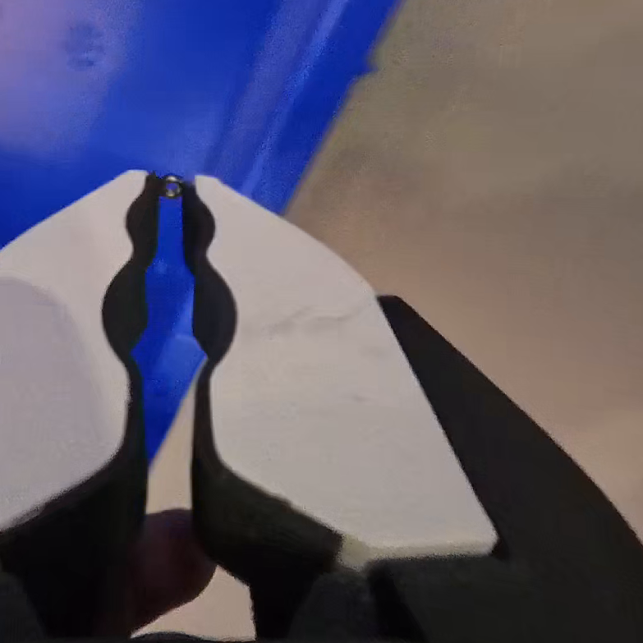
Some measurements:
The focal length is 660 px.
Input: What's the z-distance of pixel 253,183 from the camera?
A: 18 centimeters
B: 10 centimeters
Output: A
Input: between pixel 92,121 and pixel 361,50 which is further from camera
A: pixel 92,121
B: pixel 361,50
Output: A
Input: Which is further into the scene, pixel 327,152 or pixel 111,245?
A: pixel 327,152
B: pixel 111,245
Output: A
